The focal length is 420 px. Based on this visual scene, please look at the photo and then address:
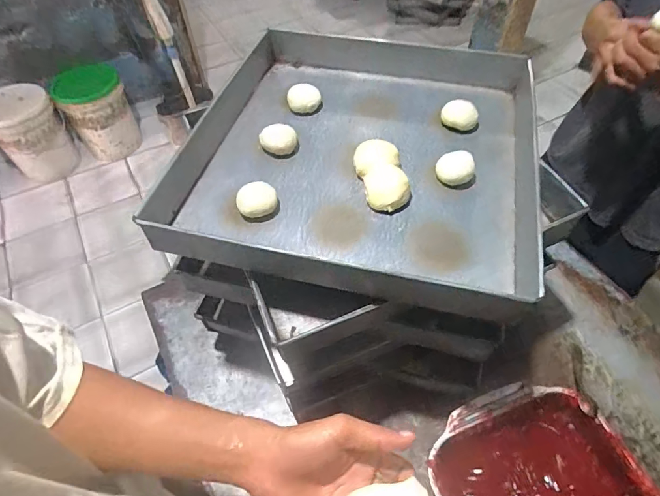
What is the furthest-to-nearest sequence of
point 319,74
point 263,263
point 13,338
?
point 319,74 > point 263,263 > point 13,338

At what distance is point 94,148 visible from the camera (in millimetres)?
2243

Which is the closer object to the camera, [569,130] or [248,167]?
[248,167]

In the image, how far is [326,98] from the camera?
0.686 m

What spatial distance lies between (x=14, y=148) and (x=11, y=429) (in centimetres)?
220.5

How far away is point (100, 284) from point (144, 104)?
1222mm

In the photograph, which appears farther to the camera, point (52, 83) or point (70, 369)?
point (52, 83)

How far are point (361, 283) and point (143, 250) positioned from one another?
161.2cm

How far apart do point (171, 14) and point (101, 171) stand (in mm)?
878

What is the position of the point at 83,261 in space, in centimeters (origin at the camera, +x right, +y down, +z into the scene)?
(-109.8, 5.9, 186.7)

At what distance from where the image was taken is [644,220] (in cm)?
85.1

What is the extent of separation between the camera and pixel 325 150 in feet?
2.031

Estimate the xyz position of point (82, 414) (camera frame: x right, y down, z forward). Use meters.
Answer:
(-0.201, 0.135, 0.340)

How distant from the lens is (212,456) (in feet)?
1.156

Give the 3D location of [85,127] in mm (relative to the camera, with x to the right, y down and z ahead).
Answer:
(-1199, -589, 2053)

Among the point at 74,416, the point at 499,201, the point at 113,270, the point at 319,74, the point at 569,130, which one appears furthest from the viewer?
the point at 113,270

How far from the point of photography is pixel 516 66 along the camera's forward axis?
652mm

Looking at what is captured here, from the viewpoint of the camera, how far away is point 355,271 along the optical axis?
43.1cm

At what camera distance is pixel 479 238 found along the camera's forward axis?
1.710 feet

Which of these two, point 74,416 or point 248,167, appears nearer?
point 74,416

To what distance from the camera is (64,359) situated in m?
0.356

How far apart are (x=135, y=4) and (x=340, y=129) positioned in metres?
1.655

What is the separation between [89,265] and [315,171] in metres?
1.632
